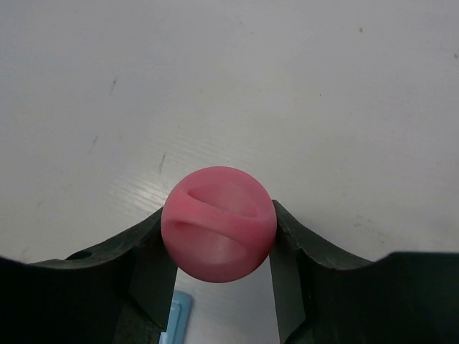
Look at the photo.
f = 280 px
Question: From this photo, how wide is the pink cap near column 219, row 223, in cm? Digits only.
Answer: 4.3

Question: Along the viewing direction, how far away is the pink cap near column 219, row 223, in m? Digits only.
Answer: 0.100

